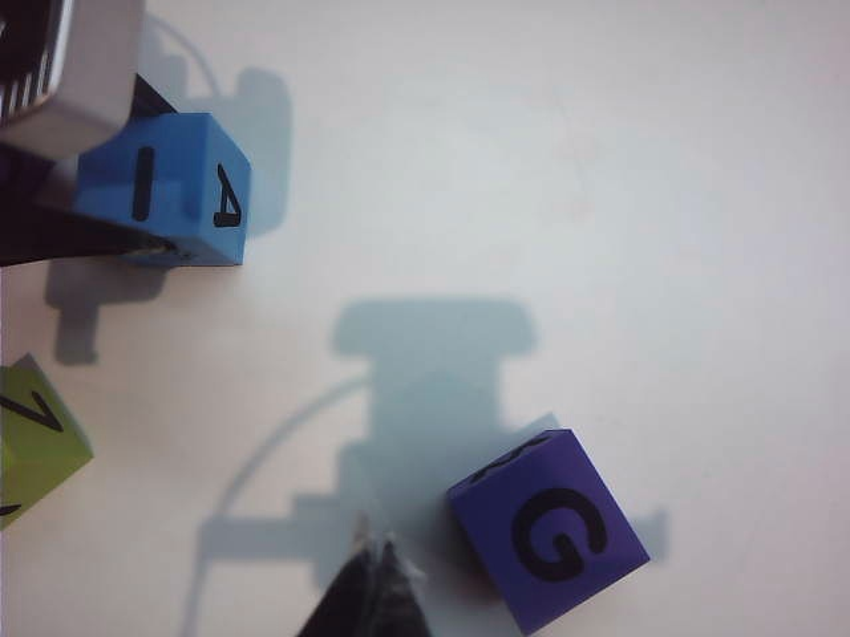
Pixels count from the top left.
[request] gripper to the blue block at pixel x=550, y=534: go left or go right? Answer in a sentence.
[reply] With respect to the fingers, the blue block at pixel x=550, y=534 is located on the right.
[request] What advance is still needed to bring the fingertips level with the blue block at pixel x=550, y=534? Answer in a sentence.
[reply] Measured along the approach axis, the fingertips are short of the blue block at pixel x=550, y=534 by 3.0 inches.
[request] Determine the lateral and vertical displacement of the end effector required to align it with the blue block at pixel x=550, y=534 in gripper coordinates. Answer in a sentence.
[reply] To line the gripper up with the blue block at pixel x=550, y=534 in its own frame, it should move 1.9 inches to the right and 3.6 inches down.
